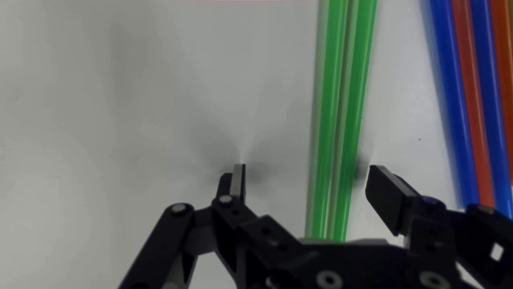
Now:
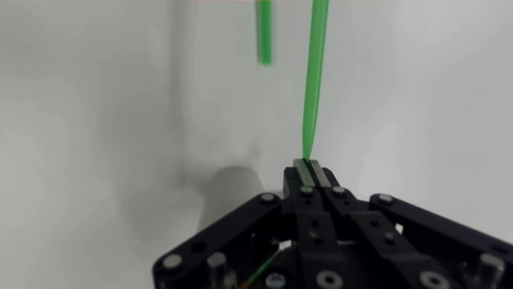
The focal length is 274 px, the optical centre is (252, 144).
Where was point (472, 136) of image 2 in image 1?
out of view
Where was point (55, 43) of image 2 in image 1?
out of view
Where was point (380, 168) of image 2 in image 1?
out of view
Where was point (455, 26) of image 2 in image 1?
out of view
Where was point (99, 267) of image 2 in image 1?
out of view
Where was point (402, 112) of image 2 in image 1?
out of view
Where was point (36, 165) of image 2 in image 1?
out of view
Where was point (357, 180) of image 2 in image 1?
out of view
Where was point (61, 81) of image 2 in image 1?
out of view
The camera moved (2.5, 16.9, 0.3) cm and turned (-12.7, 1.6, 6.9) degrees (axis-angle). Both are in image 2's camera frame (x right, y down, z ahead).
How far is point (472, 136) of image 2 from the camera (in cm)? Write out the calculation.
Match in image 1: out of view, so can't triangulate
Depth by eye ≈ 30.9 cm
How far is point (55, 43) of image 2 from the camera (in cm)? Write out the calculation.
Match in image 1: out of view, so can't triangulate
Depth by eye ≈ 21.5 cm
